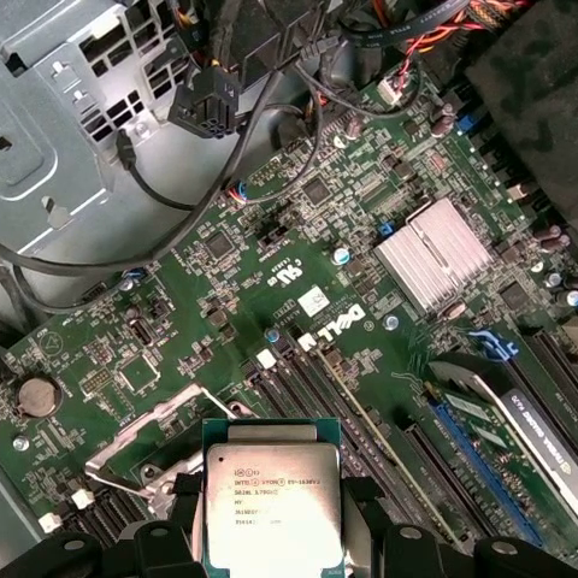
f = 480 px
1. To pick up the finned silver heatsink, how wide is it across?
I'd say 4.6 centimetres.
